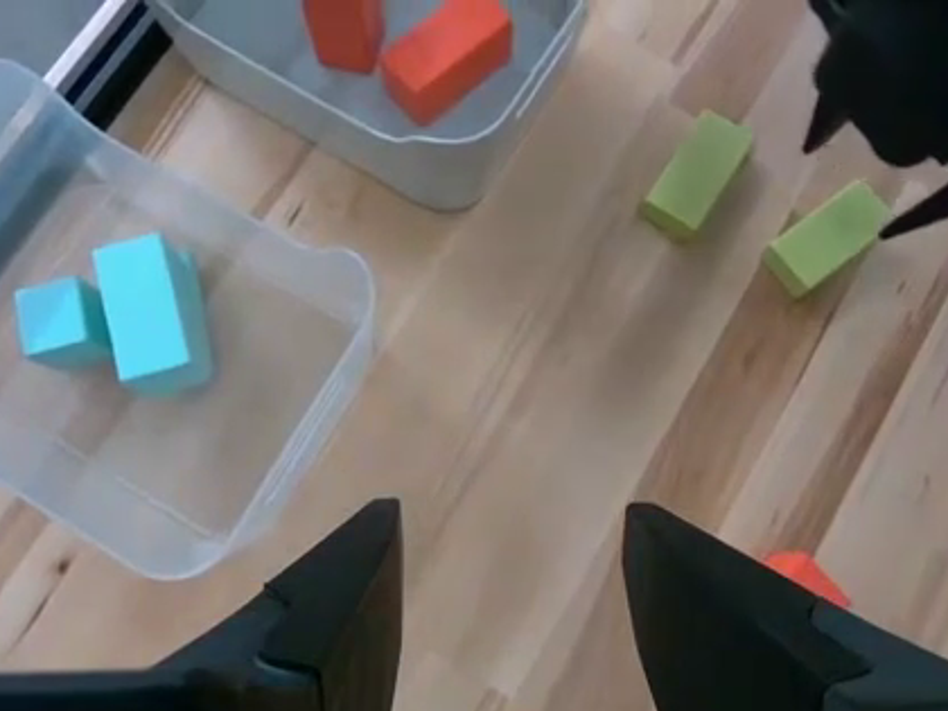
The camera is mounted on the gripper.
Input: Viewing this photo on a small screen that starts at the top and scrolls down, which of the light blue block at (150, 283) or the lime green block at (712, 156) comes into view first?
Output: the lime green block
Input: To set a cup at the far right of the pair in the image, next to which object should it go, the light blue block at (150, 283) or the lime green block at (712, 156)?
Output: the lime green block
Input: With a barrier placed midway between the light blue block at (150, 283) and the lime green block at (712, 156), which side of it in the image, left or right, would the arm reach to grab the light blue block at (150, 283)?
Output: left
